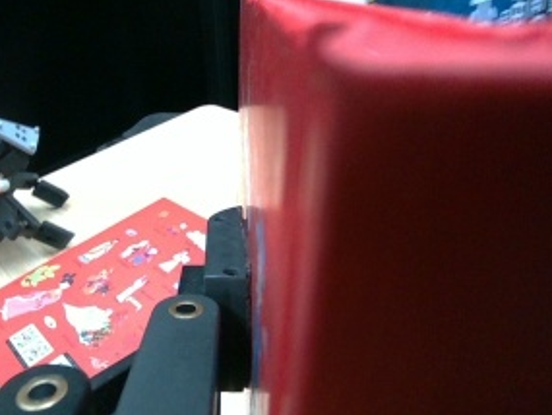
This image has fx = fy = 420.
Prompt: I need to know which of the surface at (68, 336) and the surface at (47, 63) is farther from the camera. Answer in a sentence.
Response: It would be the surface at (47, 63).

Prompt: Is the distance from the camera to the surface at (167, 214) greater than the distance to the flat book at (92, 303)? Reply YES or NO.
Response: YES.

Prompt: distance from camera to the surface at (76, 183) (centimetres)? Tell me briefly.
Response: 56.7 centimeters from the camera.

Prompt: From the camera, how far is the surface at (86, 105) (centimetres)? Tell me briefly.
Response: Around 156.1 centimeters.

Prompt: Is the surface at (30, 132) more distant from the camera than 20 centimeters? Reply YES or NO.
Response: YES.

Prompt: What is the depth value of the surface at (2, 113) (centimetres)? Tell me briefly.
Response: Estimated at 131.5 centimeters.

